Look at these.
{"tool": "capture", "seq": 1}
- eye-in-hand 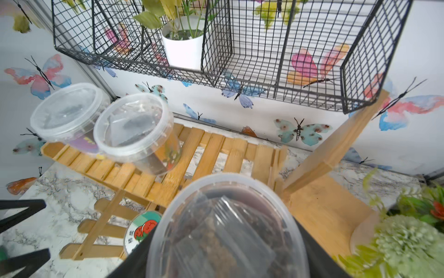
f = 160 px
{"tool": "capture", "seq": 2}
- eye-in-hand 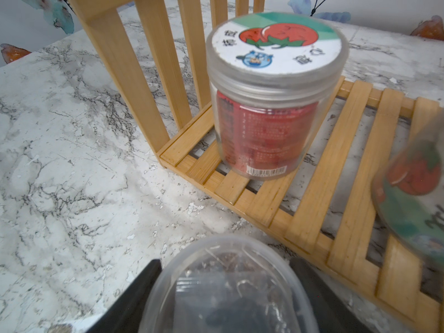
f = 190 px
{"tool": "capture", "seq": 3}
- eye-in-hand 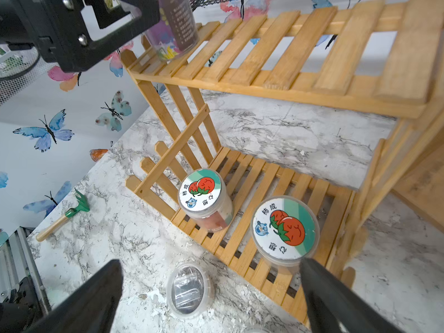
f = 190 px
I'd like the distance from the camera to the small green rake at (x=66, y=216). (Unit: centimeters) 49.8
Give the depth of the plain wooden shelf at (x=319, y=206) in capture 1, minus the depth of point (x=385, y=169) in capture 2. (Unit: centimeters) 20.3
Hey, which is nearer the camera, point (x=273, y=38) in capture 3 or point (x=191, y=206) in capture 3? point (x=273, y=38) in capture 3
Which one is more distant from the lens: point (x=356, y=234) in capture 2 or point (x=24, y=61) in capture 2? point (x=24, y=61) in capture 2
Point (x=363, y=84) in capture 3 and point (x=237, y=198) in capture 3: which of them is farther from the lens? point (x=237, y=198) in capture 3
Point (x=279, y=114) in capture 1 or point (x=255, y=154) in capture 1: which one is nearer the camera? point (x=255, y=154) in capture 1
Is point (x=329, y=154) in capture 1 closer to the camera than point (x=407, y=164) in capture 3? no
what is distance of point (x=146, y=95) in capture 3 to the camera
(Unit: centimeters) 26.7
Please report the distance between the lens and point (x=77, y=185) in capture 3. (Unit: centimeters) 57.7
